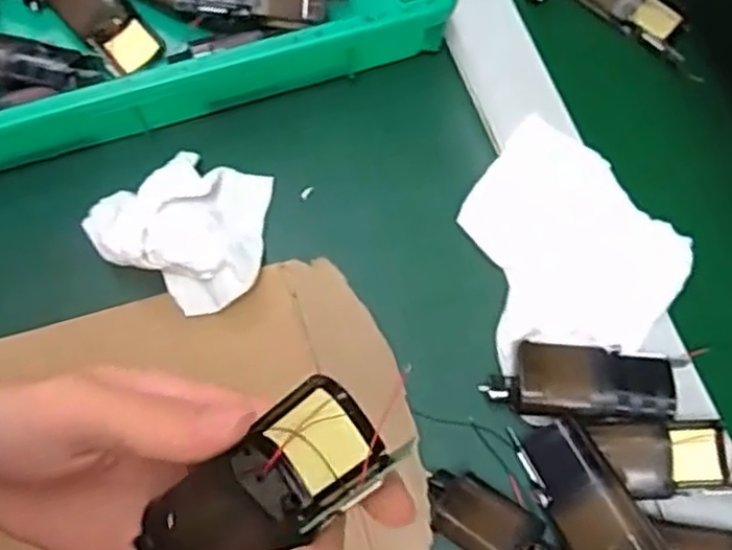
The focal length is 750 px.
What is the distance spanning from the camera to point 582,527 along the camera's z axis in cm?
34.9

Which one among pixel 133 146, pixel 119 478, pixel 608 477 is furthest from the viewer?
pixel 133 146

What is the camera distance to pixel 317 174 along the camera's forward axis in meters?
0.436

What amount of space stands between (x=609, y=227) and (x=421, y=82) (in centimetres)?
13.8

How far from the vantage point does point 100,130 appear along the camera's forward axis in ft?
1.367

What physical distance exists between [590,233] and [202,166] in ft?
0.724

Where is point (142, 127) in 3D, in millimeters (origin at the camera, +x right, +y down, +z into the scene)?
(-130, -86, 430)

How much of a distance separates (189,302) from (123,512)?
159mm

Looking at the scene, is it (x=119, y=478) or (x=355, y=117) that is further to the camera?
(x=355, y=117)

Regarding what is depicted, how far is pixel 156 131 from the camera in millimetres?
439

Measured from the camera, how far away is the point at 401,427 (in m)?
0.382

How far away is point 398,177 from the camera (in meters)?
0.436

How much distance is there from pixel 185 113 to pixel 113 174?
5.5 centimetres

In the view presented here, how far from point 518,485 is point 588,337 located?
0.283ft

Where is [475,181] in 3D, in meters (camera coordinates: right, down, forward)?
(0.062, -0.053, 0.431)

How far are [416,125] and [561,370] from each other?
164mm

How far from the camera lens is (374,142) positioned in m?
0.442

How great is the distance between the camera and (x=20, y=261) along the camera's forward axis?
410mm

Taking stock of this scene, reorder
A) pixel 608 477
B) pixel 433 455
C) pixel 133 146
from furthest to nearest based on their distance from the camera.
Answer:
pixel 133 146 > pixel 433 455 > pixel 608 477

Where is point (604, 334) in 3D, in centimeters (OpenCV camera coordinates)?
(12.6, 3.1, 40.3)

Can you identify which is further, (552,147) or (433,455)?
(552,147)

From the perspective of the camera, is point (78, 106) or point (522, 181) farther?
point (522, 181)

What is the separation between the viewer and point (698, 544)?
1.182 feet
